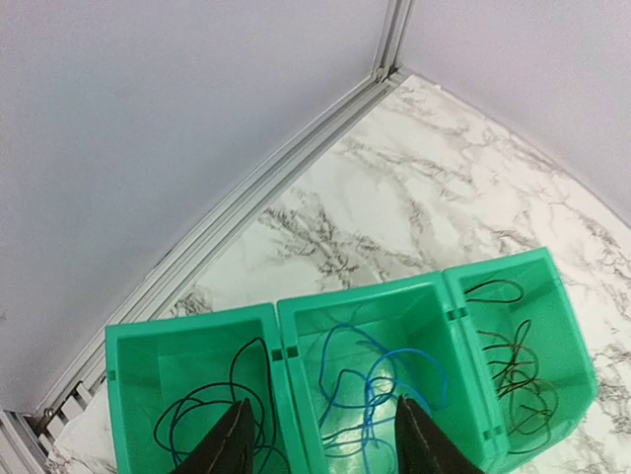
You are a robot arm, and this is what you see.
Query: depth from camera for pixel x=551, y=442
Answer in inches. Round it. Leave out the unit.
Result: 8
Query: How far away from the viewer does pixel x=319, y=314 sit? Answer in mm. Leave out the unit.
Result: 227
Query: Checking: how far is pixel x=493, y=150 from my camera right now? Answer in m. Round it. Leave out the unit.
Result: 0.42
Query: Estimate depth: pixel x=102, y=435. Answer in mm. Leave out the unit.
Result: 216
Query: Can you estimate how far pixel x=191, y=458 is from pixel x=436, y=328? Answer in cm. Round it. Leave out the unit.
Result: 20
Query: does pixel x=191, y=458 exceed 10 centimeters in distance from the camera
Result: Nope
